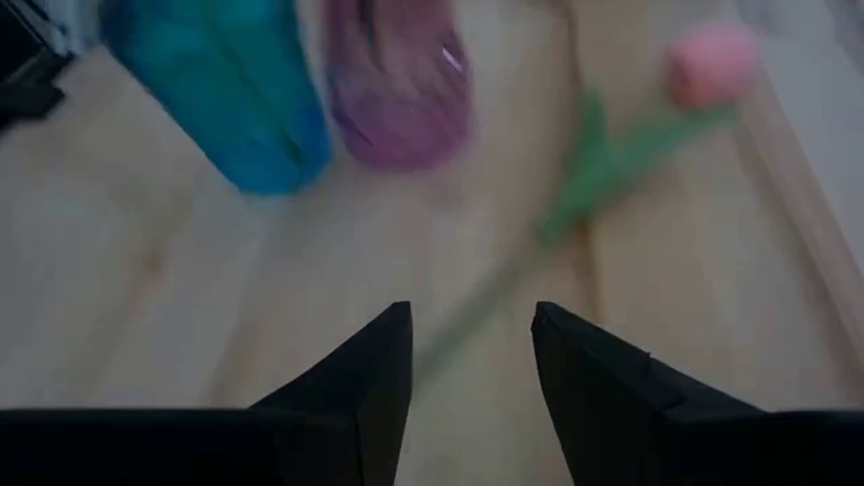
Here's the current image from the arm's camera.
To be in line with the pink-headed artificial tulip at (614, 154), the fingertips should slide 6.5 centimeters to the right.
To aim directly at the pink-headed artificial tulip at (614, 154), the end effector must shift, in its own camera frame, up.
Along the tool axis, the pink-headed artificial tulip at (614, 154) sits beyond the tool tip by 9.2 centimeters.
